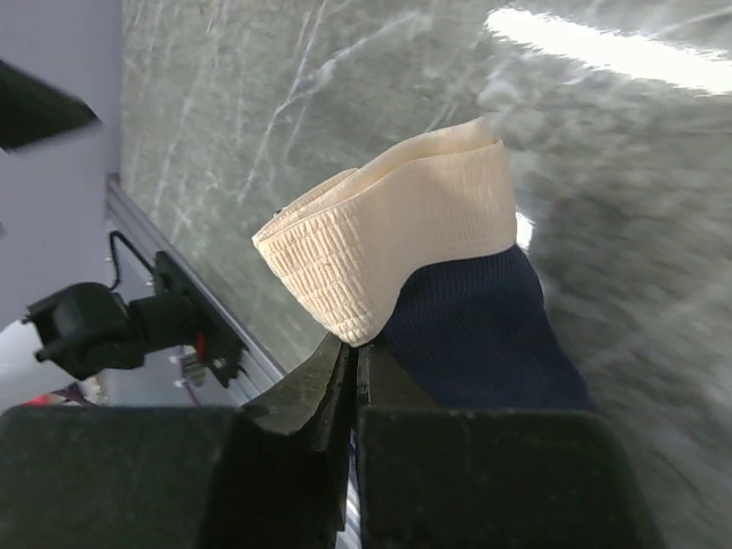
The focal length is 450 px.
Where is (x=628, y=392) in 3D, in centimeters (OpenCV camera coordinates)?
(12.2, 5.8, 21.5)

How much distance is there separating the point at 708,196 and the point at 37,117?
0.302m

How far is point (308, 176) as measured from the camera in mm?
353

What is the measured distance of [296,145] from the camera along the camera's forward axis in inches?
14.04

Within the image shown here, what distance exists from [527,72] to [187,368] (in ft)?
1.720

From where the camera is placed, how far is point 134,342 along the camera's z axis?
0.448 metres

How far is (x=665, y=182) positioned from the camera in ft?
0.625

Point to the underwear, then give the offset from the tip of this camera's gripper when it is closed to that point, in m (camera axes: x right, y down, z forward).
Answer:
(395, 246), offset (0.011, -0.025, -0.028)

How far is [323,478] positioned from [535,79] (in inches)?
8.63

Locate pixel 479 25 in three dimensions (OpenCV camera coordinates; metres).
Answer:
(0.055, -0.130, 0.236)

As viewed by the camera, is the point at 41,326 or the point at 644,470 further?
the point at 41,326

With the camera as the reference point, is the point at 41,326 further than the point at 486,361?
Yes

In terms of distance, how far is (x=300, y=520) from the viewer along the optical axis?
60mm

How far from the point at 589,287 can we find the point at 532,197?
0.176ft

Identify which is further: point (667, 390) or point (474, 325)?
point (667, 390)

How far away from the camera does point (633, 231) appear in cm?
20.2

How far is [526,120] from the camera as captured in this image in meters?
0.227

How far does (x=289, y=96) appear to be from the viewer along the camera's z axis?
1.154 feet
